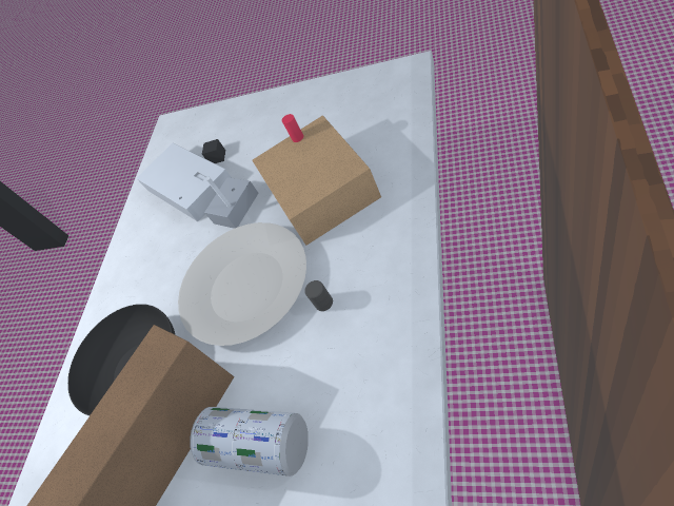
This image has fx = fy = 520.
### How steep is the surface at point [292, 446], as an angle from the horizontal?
90°

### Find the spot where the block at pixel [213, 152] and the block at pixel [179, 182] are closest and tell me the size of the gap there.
0.8 cm

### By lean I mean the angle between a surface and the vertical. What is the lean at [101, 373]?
63°

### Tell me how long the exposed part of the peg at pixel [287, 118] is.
4.1 cm

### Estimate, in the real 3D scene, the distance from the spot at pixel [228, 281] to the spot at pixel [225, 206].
13.1 cm

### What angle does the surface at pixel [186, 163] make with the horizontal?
0°

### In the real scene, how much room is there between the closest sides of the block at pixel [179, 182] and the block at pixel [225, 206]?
1.5 cm

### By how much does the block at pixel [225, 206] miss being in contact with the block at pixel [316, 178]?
2.1 cm

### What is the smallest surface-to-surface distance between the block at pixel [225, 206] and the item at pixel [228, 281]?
1.9 cm

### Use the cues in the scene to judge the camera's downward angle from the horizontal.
51°

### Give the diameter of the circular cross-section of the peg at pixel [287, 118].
2.0 cm

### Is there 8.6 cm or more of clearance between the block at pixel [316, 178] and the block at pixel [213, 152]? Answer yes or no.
Yes

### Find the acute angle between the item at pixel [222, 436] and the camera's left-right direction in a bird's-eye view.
10°

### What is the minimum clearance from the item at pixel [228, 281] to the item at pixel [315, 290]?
1.6 cm

